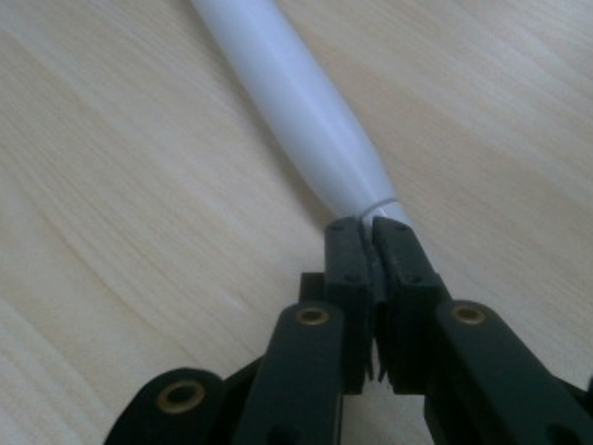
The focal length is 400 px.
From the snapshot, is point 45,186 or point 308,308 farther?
point 45,186

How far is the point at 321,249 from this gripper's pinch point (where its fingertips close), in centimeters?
1.9

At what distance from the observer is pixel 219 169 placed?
140 millimetres

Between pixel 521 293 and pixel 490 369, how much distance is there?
7.9 cm

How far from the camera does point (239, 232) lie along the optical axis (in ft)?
0.430

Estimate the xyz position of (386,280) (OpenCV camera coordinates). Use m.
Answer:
(0.018, 0.012, 0.081)

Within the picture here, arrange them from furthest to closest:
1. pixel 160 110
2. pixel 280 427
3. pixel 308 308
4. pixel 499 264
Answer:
pixel 160 110
pixel 499 264
pixel 308 308
pixel 280 427

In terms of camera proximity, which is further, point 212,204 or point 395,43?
point 395,43

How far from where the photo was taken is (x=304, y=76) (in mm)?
116

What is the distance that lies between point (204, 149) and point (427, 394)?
107mm

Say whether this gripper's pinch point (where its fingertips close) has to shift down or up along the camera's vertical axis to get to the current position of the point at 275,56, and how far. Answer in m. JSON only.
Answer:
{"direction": "up", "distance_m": 0.055}

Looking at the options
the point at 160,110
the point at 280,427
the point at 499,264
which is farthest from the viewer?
the point at 160,110

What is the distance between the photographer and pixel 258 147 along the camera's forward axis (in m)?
0.143

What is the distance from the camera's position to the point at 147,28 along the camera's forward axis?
0.167 meters

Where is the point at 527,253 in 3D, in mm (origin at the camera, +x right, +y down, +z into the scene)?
(75, 10, 125)

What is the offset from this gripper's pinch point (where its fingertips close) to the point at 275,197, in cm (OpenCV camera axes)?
(-2.4, -1.5, 2.4)

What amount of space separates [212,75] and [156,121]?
0.028m

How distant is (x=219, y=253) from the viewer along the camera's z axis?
0.129m

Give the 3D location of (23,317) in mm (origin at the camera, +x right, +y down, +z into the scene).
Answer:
(-79, 28, 123)

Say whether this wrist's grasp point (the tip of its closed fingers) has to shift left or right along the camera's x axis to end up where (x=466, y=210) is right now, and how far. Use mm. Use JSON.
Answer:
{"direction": "right", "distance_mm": 40}

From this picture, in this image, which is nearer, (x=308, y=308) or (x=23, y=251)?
(x=308, y=308)

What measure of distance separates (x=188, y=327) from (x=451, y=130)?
11.2cm

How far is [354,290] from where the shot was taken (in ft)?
0.239

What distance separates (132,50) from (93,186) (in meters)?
0.060

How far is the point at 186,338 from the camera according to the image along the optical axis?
11.9 cm

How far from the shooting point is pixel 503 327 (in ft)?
0.209

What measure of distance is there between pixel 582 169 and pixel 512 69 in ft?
0.160
